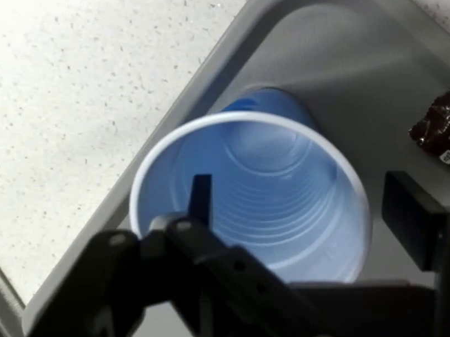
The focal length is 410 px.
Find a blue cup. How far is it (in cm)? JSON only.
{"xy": [290, 204], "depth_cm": 23.4}
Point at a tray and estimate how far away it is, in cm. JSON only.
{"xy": [330, 39], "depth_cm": 23.6}
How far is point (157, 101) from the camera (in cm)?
27.2
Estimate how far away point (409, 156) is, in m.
0.255
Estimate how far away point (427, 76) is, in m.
0.235
